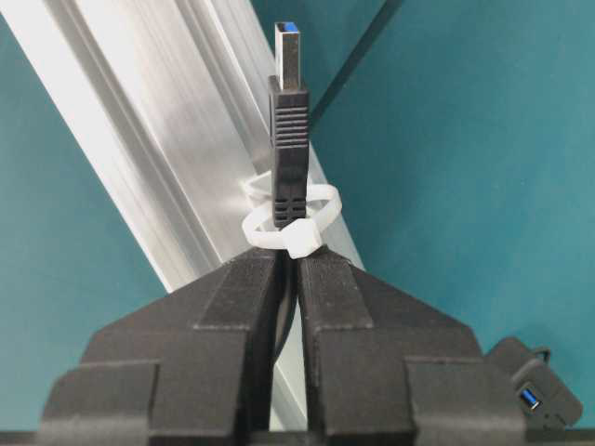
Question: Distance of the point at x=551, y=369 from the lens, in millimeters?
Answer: 272 millimeters

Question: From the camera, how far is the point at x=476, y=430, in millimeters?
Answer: 68 millimeters

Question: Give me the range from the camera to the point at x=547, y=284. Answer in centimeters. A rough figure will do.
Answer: 26 centimeters

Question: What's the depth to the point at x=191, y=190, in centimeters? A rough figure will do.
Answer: 18 centimeters

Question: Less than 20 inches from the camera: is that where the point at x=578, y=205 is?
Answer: yep

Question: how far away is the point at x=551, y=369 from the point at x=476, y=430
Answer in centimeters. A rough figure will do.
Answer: 23 centimeters

